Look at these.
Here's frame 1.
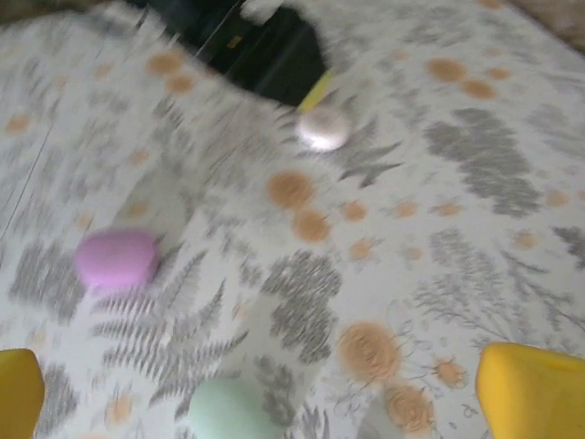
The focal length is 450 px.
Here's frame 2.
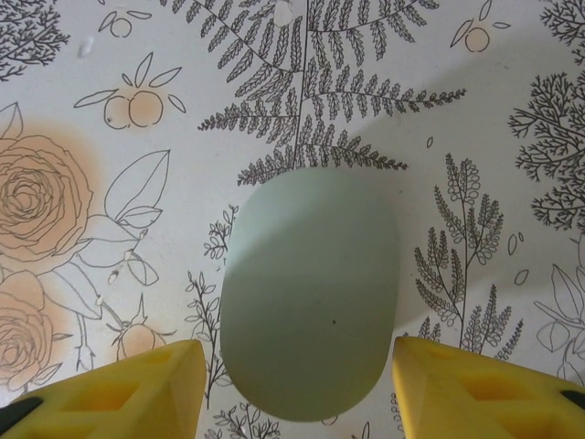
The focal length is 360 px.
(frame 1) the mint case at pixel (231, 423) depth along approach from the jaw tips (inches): 4
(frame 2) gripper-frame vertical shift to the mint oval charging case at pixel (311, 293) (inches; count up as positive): +1
